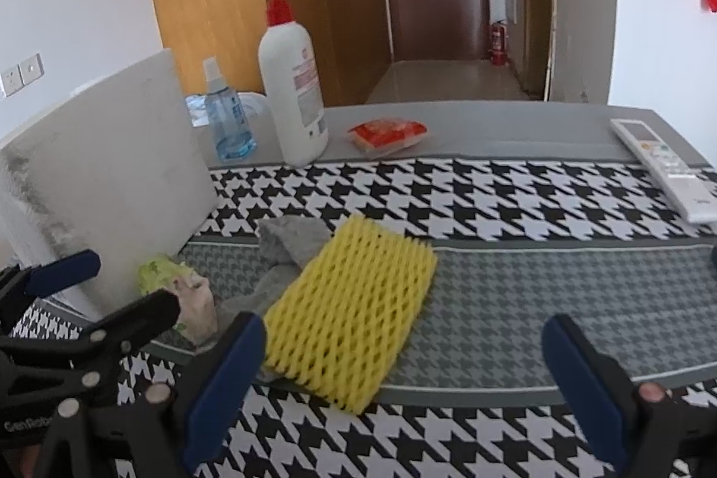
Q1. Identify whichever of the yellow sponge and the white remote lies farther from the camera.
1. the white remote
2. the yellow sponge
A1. 1

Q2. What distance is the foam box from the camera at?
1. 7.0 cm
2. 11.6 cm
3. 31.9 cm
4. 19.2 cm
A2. 4

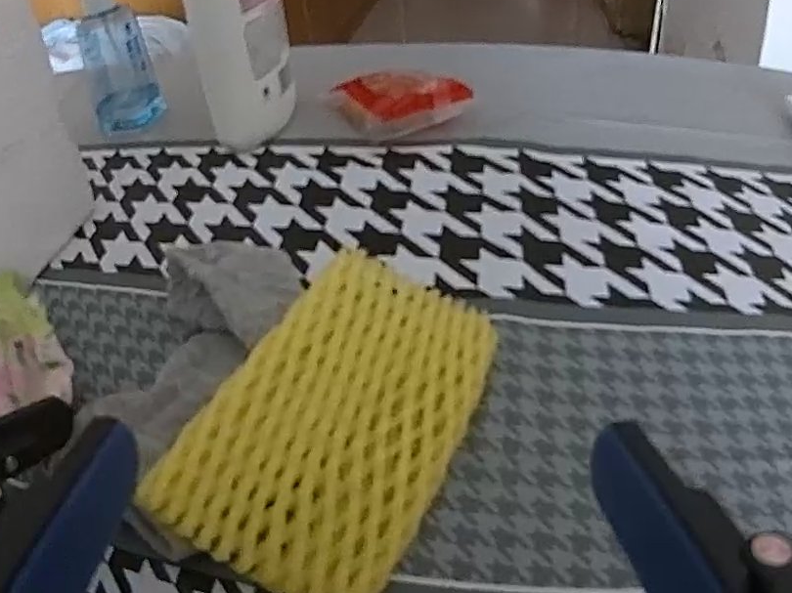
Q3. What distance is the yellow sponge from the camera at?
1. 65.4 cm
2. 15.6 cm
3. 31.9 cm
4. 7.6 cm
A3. 2

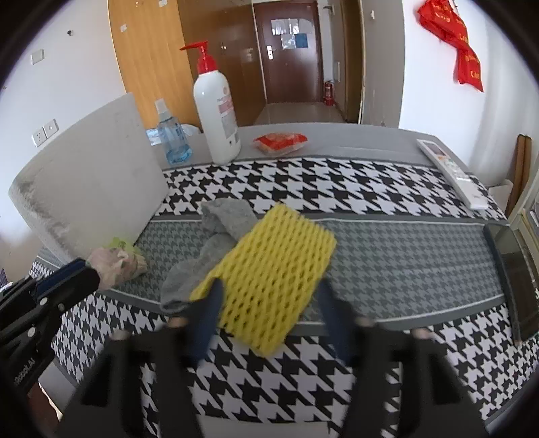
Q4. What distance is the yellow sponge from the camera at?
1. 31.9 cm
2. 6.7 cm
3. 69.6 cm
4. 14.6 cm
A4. 4

